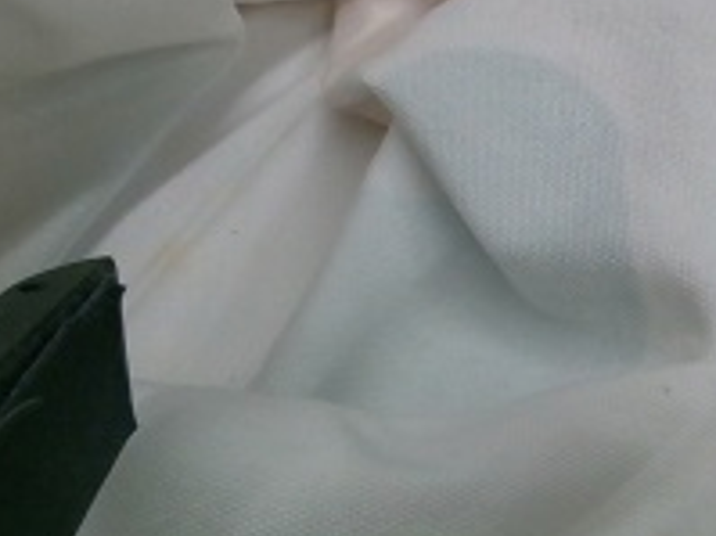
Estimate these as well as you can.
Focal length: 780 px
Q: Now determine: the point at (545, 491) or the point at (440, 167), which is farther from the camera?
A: point at (440, 167)
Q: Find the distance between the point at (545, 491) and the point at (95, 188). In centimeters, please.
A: 11.8
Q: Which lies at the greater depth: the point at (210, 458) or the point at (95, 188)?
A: point at (95, 188)
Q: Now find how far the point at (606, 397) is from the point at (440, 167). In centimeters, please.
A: 5.1
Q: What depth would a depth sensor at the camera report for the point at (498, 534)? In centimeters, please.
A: 11.0
